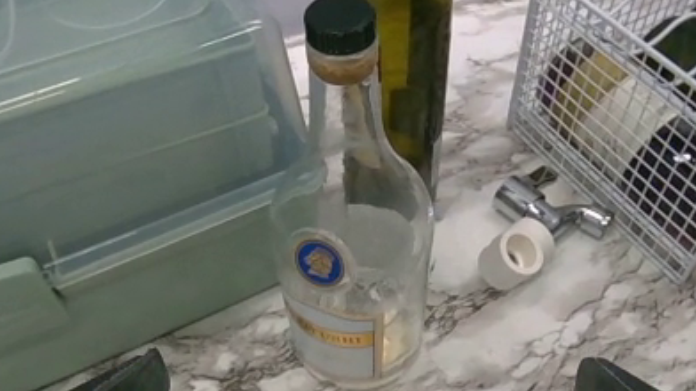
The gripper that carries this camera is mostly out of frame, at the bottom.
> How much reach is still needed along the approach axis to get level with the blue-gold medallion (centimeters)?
Along the gripper's pointing direction, the blue-gold medallion lies ahead of the fingertips by 15.0 centimeters.
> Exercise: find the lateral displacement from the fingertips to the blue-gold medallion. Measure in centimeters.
Laterally, the blue-gold medallion lies away from the gripper tips by 3.4 centimeters left.
